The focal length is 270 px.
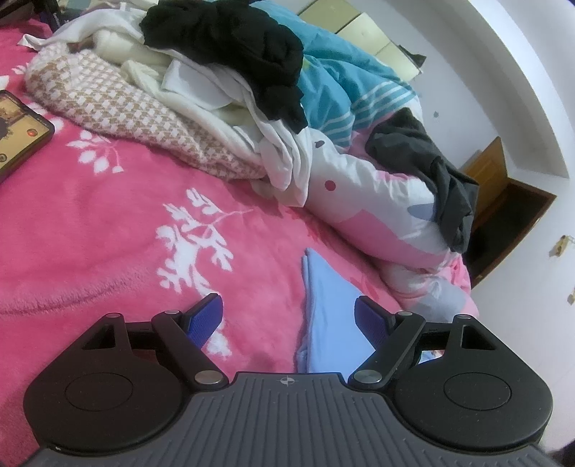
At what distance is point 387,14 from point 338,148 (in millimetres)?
2408

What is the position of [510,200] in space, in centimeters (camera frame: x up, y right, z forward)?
(38.5, 234.5, 214.0)

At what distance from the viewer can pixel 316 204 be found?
508 millimetres

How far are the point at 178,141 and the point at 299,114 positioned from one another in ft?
0.518

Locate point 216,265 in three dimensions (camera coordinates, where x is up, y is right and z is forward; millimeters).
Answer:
(-21, -54, 198)

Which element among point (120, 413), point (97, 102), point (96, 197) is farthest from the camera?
point (97, 102)

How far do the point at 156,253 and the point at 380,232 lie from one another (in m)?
0.431

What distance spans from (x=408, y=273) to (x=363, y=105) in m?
0.408

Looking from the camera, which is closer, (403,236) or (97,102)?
(97,102)

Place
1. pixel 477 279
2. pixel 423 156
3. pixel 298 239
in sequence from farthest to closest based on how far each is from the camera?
pixel 477 279
pixel 423 156
pixel 298 239

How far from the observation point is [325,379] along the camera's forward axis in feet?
0.201

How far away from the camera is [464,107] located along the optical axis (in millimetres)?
2054

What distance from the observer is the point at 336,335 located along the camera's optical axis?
257mm

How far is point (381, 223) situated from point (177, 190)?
371mm

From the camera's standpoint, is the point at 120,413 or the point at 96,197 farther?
the point at 96,197

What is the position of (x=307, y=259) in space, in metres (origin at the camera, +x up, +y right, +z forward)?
(-0.029, 0.023, 0.350)

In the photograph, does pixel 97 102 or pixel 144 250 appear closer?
pixel 144 250

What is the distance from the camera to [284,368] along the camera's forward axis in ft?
0.562

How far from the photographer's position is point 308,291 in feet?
0.921

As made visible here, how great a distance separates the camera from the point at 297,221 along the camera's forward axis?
0.456m

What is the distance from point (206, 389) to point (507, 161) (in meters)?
3.330

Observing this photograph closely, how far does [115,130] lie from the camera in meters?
0.189

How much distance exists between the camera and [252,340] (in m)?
0.170
